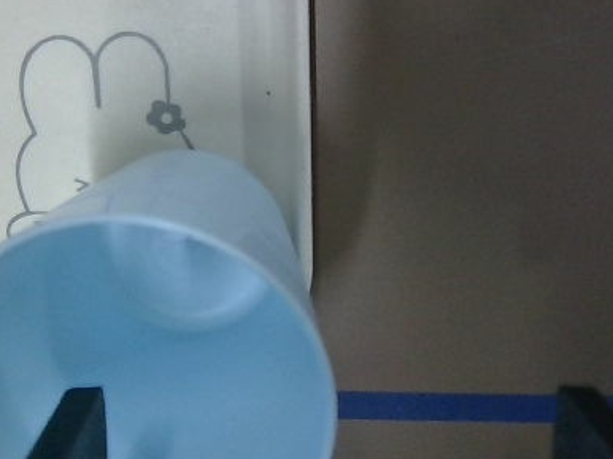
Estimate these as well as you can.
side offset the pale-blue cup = 5 cm to the left
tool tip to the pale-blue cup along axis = 6 cm
